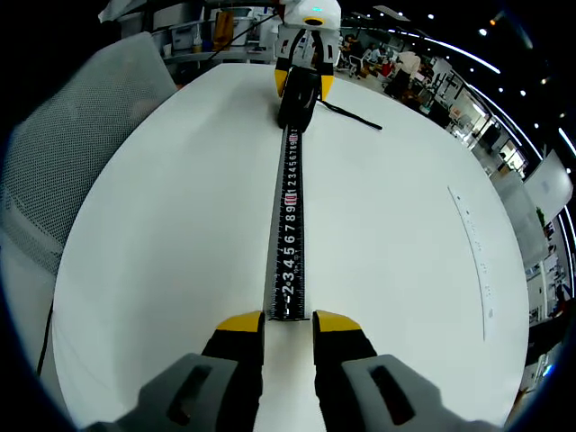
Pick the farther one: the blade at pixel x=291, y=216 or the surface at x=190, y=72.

The surface at x=190, y=72

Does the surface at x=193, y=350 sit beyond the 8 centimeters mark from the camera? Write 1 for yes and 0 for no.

1

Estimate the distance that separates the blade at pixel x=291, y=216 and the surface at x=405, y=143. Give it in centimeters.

32.0 centimeters

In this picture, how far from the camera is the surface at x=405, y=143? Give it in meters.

0.316 meters

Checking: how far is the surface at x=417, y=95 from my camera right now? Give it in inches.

122.6 inches

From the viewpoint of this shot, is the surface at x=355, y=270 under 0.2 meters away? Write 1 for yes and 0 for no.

1

